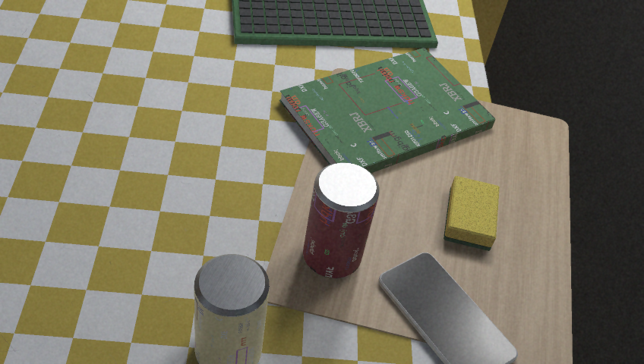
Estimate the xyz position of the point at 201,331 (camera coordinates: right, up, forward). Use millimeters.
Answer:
(-109, -136, 679)

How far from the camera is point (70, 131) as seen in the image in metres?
0.923

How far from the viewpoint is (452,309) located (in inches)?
31.53

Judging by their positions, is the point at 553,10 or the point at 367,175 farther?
the point at 553,10

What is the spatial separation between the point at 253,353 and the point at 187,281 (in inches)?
5.16

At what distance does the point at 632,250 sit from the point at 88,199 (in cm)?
91.7

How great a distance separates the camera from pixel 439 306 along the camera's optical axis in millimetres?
801

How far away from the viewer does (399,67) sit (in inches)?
41.44

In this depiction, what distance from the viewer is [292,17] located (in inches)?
43.60

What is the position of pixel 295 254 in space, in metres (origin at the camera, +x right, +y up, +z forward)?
(-0.030, -0.081, 0.835)

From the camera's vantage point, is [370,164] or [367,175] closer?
[367,175]

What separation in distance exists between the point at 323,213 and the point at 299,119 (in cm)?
25.4

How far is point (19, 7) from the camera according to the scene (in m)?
1.073

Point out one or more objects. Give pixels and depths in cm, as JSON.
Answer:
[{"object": "can", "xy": [339, 219], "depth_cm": 74.0}, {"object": "keyboard", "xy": [333, 23], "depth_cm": 110.9}]

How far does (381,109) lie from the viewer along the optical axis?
98.8 centimetres

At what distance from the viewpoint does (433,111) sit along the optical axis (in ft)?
3.276

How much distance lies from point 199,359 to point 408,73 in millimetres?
515

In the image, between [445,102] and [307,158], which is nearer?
[307,158]
